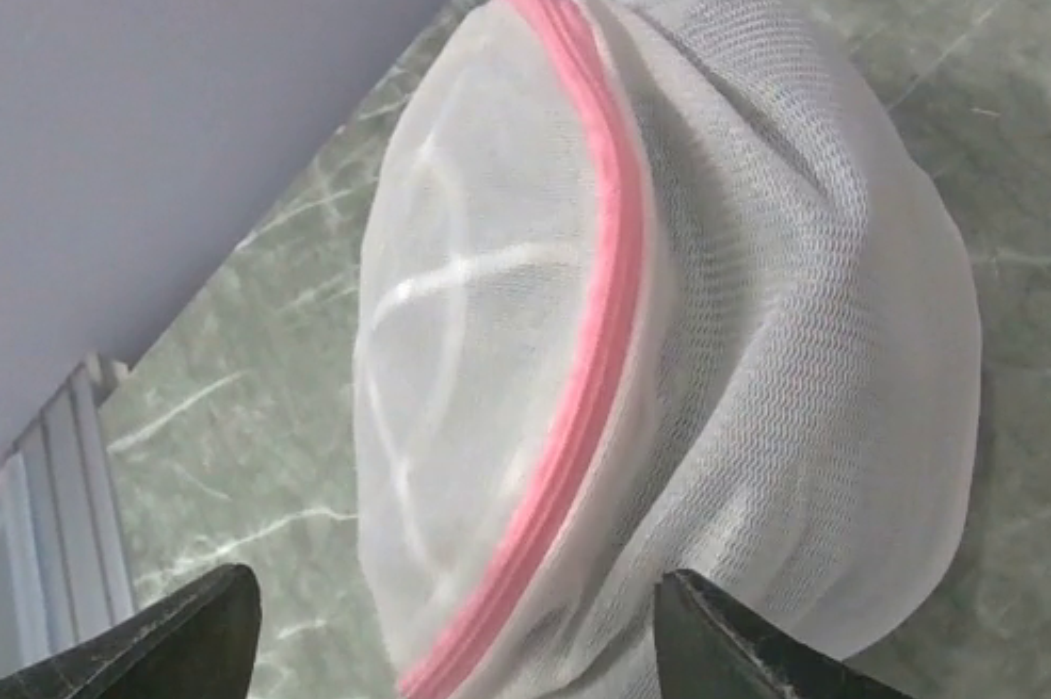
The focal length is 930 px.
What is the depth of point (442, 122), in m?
0.209
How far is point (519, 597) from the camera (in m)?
0.166
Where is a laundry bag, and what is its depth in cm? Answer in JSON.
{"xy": [666, 363], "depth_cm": 15.7}
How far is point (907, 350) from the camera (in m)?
0.162
